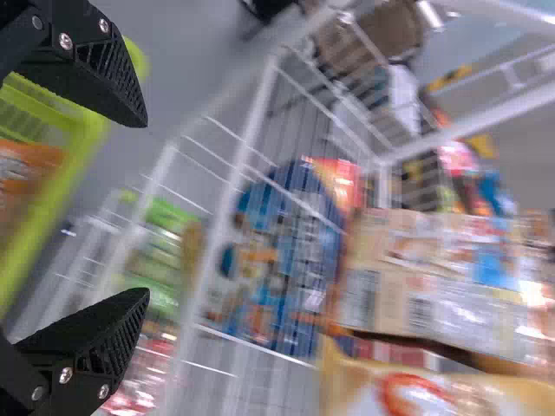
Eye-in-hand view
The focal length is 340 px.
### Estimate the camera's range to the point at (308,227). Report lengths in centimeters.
Estimated at 45.9cm.

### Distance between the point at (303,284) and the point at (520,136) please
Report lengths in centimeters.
It's about 176.0cm.

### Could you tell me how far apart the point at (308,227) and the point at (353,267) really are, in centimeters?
Somewhere around 11.1cm.

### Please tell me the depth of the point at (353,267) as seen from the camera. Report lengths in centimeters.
Roughly 36.2cm from the viewpoint.

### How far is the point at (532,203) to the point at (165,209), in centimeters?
Roughly 218.6cm in a straight line.

